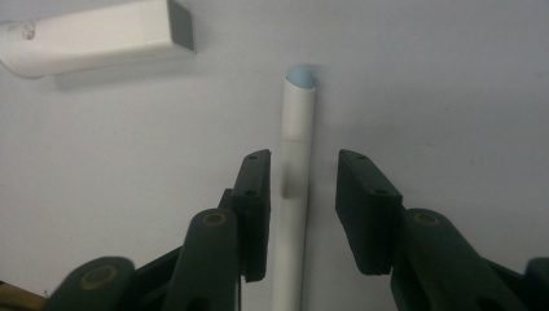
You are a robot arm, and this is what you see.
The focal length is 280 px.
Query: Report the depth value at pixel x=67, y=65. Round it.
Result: 12 cm.
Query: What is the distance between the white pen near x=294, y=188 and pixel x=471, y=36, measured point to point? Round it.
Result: 9 cm.
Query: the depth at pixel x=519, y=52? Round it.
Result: 10 cm.
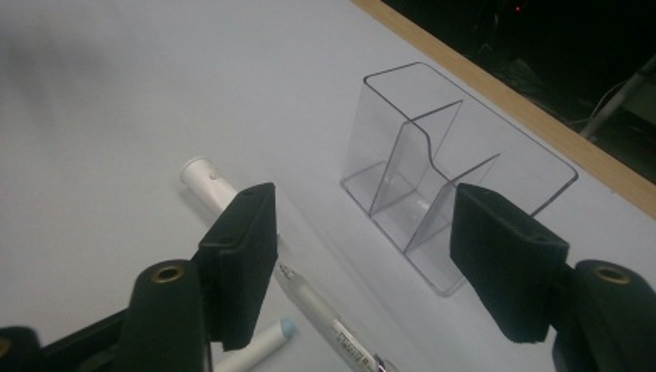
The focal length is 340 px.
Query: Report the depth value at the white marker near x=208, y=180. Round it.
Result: 24 cm.
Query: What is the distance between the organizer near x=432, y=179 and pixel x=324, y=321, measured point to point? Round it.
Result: 11 cm.
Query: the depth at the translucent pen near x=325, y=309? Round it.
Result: 21 cm.
